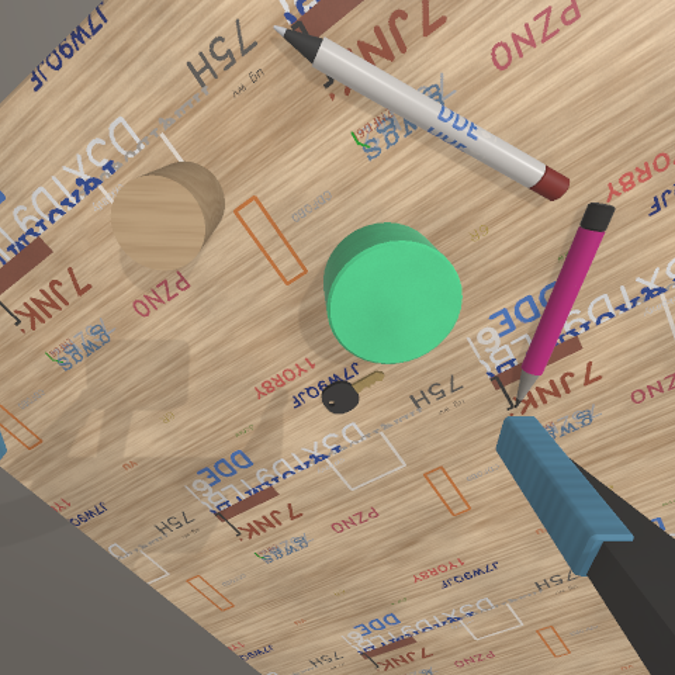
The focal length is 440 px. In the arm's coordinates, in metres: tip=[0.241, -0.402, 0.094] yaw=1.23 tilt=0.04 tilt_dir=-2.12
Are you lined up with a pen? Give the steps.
Pen: at (426, 113)
Going straight down, the gripper lands at: (279, 242)
Offset right in the picture ≈ 0.059 m
Offset up in the picture ≈ 0.056 m
Picture right, in the arm's axes = (cos(yaw), sin(yaw)) = (cos(1.23), sin(1.23)) = (0.334, 0.942)
Picture up, in the arm's axes = (-sin(yaw), cos(yaw)) = (-0.942, 0.334)
Move = offset right × picture right + offset up × picture up = 0.059 × (0.334, 0.942) + 0.056 × (-0.942, 0.334) = (-0.033, 0.074) m
Goal = tip + move = (0.241, -0.402) + (-0.033, 0.074) = (0.208, -0.328) m
Length of the move = √((-0.033)² + 0.074²) = 0.081 m
Lined up (within 0.02 m)? 0.081 ≥ 0.02, so no
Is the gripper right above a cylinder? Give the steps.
Cylinder: at (168, 214)
Going straight down, the gripper lands at: (279, 242)
Offset right in the picture ≈ -0.039 m
Offset up in the picture ≈ 0.022 m
Picture right, in the arm's axes = (cos(yaw), sin(yaw)) = (cos(1.23), sin(1.23)) = (0.334, 0.942)
Picture up, in the arm's axes = (-sin(yaw), cos(yaw)) = (-0.942, 0.334)
Move = offset right × picture right + offset up × picture up = -0.039 × (0.334, 0.942) + 0.022 × (-0.942, 0.334) = (-0.034, -0.029) m
Goal = tip + move = (0.241, -0.402) + (-0.034, -0.029) = (0.207, -0.431) m
Length of the move = √((-0.034)² + (-0.029)²) = 0.045 m
Lined up (within 0.02 m)? 0.045 ≥ 0.02, so no
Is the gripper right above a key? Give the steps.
Key: at (348, 393)
Going straight down, the gripper lands at: (279, 242)
Offset right in the picture ≈ 0.039 m
Offset up in the picture ≈ -0.085 m
Picture right, in the arm's axes = (cos(yaw), sin(yaw)) = (cos(1.23), sin(1.23)) = (0.334, 0.942)
Picture up, in the arm's axes = (-sin(yaw), cos(yaw)) = (-0.942, 0.334)
Move = offset right × picture right + offset up × picture up = 0.039 × (0.334, 0.942) + (-0.085) × (-0.942, 0.334) = (0.093, 0.008) m
Goal = tip + move = (0.241, -0.402) + (0.093, 0.008) = (0.334, -0.394) m
Length of the move = √(0.093² + 0.008²) = 0.093 m
Lined up (within 0.02 m)? 0.093 ≥ 0.02, so no
